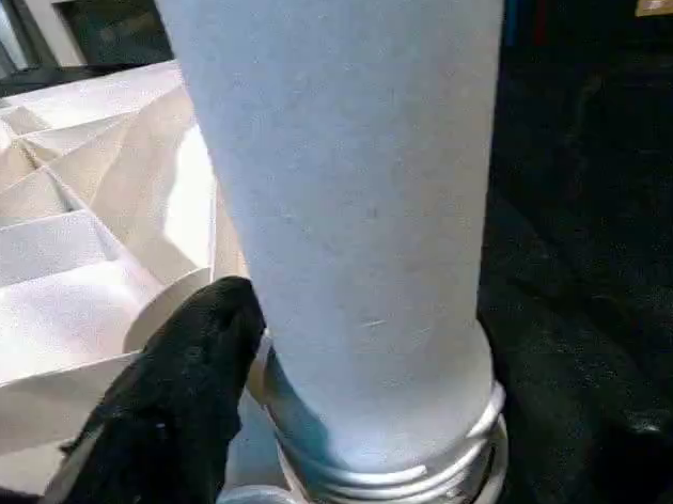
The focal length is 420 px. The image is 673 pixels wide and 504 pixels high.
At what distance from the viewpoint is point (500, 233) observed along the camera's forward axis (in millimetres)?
219

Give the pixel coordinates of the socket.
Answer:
(389, 465)

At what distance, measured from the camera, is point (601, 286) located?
0.587ft

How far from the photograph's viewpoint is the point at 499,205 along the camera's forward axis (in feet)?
0.785

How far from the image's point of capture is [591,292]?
178mm
